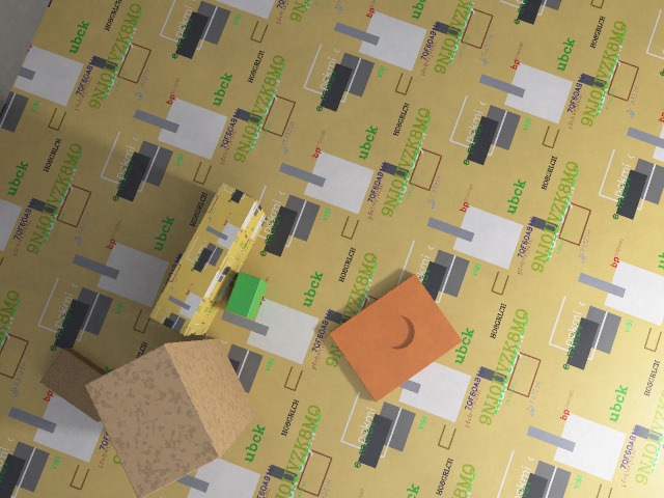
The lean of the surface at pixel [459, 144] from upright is 90°.
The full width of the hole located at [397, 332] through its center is 3.7 centimeters.
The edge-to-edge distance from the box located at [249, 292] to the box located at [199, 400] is 3.4 centimeters.
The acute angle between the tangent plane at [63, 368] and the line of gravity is 90°.
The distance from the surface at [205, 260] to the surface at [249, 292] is 6.3 centimeters.
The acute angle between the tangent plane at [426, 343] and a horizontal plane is 0°.
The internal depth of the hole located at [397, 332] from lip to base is 0.4 centimeters.
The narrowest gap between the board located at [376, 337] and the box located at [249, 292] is 8.3 centimeters.
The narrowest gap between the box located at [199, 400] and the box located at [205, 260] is 1.1 centimeters.
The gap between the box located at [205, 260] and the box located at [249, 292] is 1.1 centimeters.
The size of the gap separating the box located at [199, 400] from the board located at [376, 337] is 11.0 centimeters.
